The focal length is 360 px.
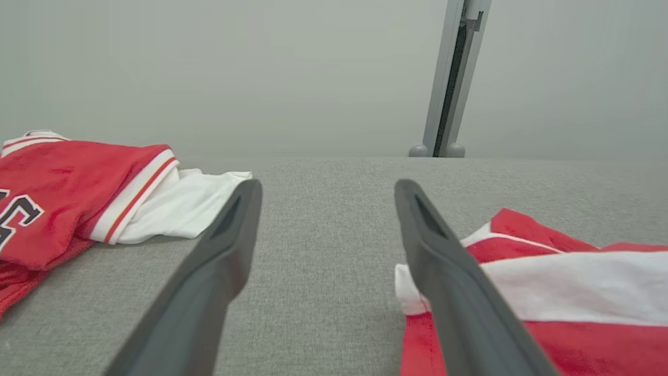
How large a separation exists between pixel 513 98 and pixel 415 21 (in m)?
0.261

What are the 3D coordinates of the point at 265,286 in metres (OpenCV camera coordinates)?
(-0.046, 0.065, 0.234)

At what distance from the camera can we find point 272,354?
0.196 m

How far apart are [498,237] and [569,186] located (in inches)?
6.30

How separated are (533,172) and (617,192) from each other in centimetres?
8.2

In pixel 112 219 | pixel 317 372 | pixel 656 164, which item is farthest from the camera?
pixel 656 164

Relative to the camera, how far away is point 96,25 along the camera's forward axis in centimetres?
55.9

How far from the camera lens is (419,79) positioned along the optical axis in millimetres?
648

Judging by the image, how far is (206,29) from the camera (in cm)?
57.7

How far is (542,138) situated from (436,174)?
0.495 m

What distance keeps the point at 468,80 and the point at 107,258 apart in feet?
2.110

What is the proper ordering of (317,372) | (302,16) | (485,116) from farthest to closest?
(485,116) → (302,16) → (317,372)

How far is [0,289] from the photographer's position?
22.1 cm

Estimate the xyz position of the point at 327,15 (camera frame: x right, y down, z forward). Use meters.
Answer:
(-0.012, -0.293, 0.578)

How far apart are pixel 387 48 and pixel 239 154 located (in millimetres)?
352

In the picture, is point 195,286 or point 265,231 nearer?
point 195,286

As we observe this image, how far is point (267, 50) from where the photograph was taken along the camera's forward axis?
60.2 cm

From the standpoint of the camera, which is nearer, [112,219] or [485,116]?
[112,219]

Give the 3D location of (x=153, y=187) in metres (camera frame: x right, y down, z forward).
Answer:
(-0.150, -0.001, 0.290)

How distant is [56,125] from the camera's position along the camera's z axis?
2.107 feet

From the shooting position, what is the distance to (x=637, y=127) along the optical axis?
728 mm

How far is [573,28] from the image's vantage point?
0.614 meters
